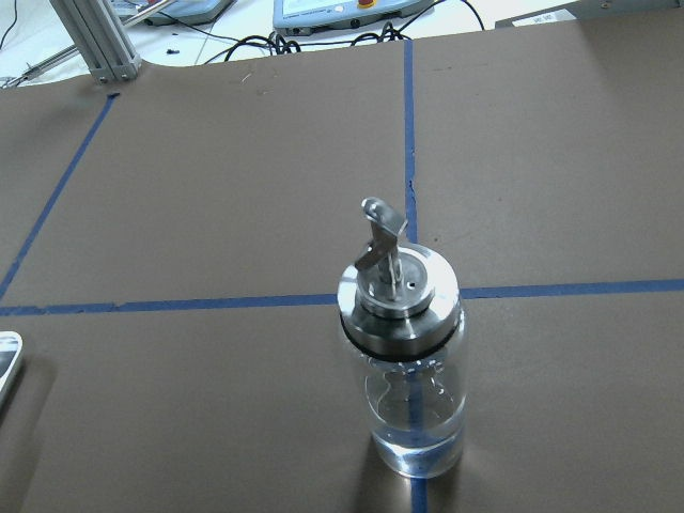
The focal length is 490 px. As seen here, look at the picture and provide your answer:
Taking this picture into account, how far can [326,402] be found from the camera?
355 millimetres

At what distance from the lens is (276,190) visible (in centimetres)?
50.4

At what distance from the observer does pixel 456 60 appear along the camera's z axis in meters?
0.597

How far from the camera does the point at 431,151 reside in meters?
0.504

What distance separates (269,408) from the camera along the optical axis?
1.176 feet

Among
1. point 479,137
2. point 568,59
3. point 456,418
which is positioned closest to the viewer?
point 456,418

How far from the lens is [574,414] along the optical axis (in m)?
0.324

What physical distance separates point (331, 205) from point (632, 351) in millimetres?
277

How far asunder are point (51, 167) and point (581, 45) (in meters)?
0.643

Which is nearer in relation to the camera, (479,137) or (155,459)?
(155,459)

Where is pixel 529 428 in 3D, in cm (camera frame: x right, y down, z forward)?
(12.2, 11.3, 32.2)

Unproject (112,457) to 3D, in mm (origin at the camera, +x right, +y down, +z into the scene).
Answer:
(-166, 146, 354)

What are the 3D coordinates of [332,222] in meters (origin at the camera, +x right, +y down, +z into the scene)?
(-0.010, -0.030, 0.464)

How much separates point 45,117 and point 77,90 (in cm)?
6.0

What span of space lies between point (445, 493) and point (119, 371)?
0.267 metres

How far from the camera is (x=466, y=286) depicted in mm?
397

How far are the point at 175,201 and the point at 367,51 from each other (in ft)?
1.040

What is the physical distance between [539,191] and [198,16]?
2.683 feet

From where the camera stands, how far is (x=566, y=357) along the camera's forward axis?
1.142 ft

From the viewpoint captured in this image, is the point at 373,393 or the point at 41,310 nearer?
the point at 373,393

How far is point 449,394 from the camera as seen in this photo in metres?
0.239

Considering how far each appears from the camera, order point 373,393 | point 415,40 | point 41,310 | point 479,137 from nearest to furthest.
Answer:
point 373,393 → point 41,310 → point 479,137 → point 415,40
